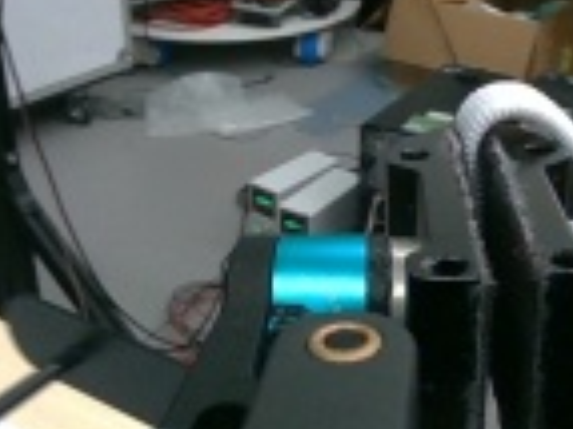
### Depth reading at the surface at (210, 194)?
6.8 ft

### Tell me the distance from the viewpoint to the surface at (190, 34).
9.0 ft

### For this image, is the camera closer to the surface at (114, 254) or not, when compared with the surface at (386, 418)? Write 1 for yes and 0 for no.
0

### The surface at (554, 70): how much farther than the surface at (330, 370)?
7.6 ft

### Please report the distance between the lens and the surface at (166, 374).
0.7 ft

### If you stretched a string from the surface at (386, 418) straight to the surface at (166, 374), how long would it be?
0.5 ft

